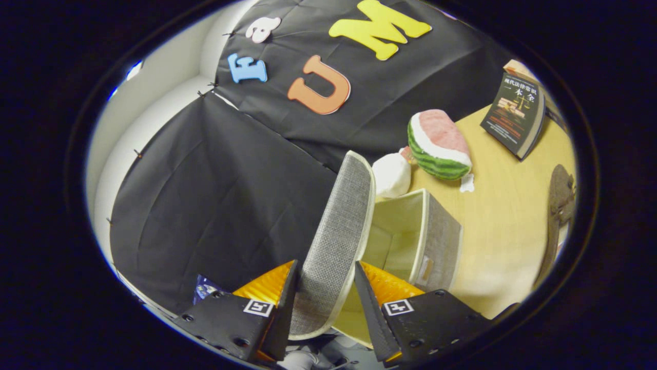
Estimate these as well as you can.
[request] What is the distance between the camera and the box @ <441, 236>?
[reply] ~0.192 m
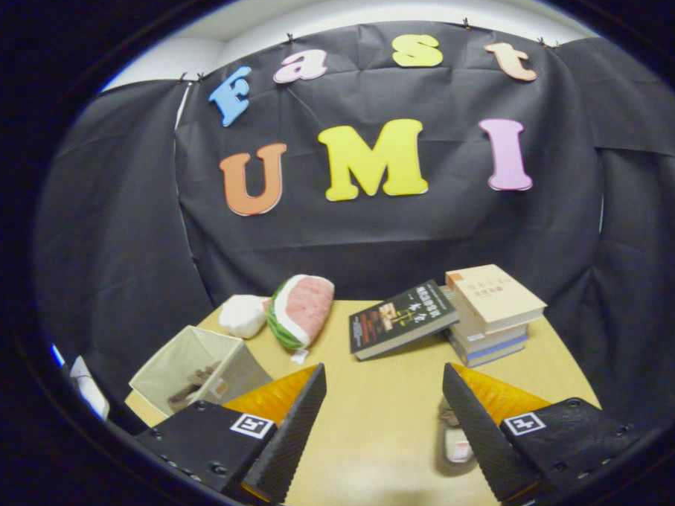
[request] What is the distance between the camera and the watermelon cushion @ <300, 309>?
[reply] ~0.600 m
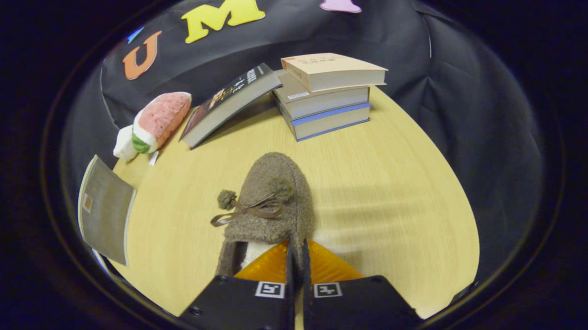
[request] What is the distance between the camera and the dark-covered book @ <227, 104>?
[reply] ~0.286 m
